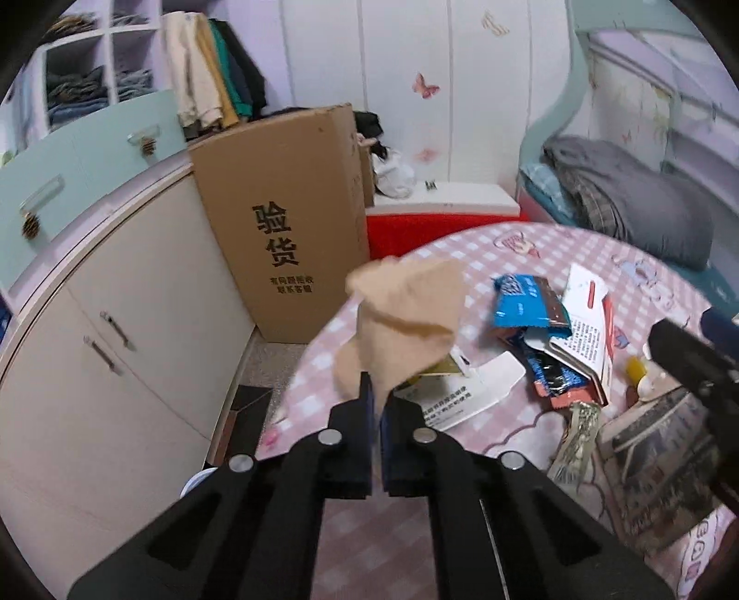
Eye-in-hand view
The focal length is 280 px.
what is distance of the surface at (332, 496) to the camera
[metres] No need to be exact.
Around 0.06 metres.

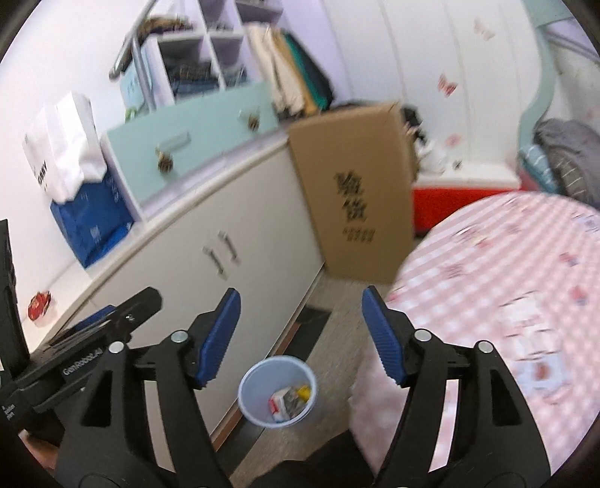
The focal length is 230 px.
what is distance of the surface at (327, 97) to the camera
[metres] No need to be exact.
Around 1.01 metres.

